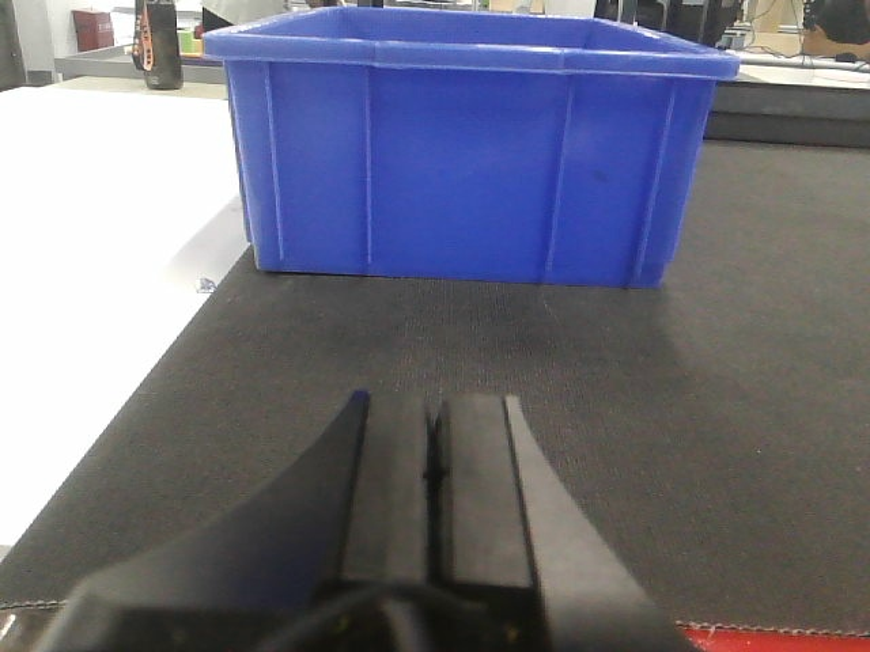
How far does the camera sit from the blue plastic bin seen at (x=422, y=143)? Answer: 46.4cm
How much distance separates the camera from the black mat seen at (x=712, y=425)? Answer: 35.7cm
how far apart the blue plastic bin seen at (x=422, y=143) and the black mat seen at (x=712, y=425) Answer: 25.6cm
